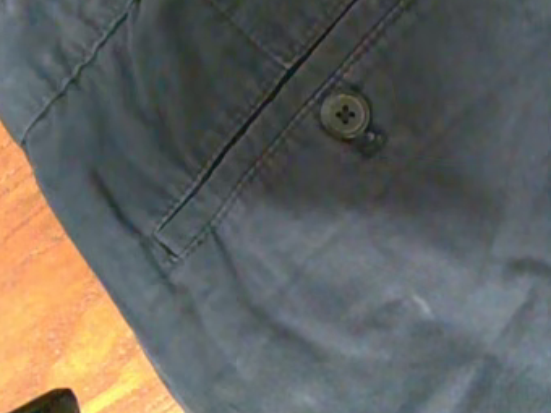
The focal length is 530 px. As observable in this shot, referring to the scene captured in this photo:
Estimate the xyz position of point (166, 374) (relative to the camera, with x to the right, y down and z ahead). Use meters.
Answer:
(-0.037, 0.058, 0.182)

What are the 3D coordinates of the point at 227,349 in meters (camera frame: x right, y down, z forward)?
(-0.015, 0.047, 0.174)

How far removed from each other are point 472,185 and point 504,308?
39 mm

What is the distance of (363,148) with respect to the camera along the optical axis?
6.46 inches

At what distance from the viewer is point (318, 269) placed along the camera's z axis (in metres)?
0.167

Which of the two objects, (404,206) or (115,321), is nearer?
(404,206)

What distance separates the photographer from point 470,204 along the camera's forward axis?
0.156m

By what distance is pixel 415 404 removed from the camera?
6.25 inches

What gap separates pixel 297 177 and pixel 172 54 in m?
0.056

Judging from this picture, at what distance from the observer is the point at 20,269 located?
0.661 ft

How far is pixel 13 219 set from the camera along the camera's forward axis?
20.3cm

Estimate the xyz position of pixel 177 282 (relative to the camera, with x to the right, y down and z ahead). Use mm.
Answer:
(-32, 26, 178)

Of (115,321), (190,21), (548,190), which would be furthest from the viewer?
(115,321)

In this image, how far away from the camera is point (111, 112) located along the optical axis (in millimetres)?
181

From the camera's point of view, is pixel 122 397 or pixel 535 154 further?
pixel 122 397

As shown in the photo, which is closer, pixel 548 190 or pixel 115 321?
pixel 548 190

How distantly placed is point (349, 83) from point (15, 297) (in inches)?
5.61

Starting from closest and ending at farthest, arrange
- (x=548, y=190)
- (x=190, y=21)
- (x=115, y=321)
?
(x=548, y=190)
(x=190, y=21)
(x=115, y=321)

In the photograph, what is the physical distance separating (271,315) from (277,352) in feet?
0.041

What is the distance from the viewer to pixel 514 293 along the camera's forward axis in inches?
6.02

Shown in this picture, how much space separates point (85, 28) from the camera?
0.596 ft

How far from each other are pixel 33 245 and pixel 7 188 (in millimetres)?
23

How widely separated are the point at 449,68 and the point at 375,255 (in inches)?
2.43
